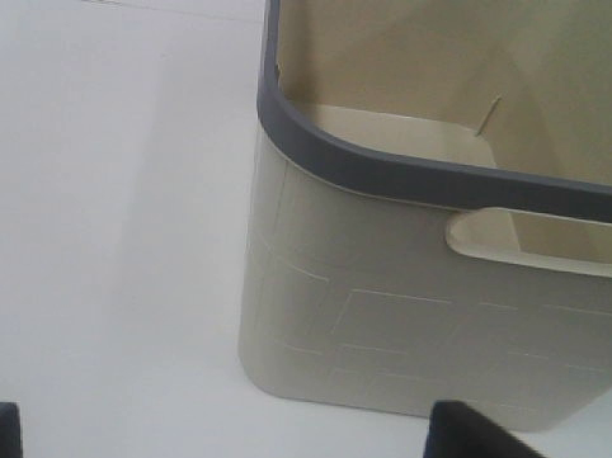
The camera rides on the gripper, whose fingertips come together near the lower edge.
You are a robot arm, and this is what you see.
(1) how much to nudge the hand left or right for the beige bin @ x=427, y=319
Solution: 10.0 centimetres to the right
